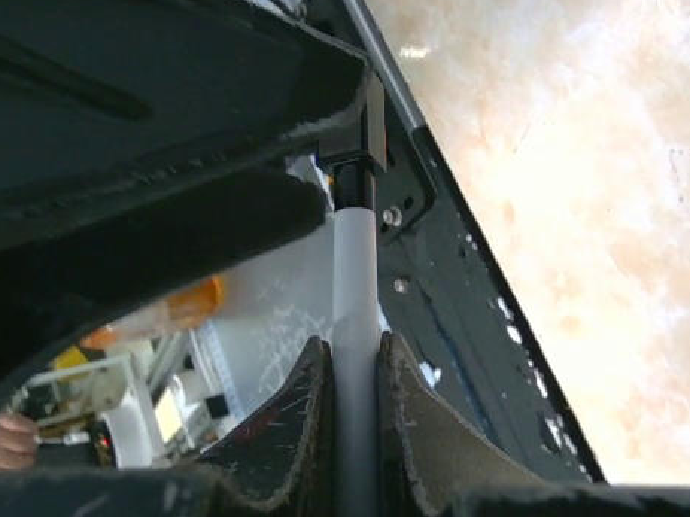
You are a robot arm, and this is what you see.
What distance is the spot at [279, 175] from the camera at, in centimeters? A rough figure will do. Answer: 18 centimeters
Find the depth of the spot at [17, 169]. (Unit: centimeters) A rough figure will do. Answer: 9 centimeters
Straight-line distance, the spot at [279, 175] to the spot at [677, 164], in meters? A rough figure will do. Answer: 0.19 meters
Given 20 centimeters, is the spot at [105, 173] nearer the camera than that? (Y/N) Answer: Y
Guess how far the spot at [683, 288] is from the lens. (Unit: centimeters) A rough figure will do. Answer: 28 centimeters
